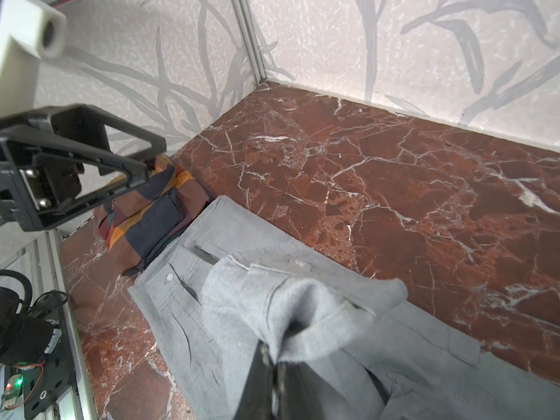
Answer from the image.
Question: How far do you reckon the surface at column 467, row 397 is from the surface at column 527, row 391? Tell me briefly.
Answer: Somewhere around 2.1 inches.

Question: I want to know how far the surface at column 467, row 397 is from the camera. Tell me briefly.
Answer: Looks like 9.0 inches.

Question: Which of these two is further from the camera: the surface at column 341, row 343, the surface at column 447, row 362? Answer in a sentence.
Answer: The surface at column 447, row 362 sits farther back.

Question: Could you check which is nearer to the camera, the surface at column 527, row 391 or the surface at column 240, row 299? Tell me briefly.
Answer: The surface at column 240, row 299, it seems.

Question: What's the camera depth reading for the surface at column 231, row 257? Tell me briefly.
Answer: 5.4 inches, roughly.

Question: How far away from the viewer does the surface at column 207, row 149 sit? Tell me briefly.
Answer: Looks like 24.1 inches.

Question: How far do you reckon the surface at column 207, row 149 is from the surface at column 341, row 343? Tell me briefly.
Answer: Somewhere around 23.5 inches.

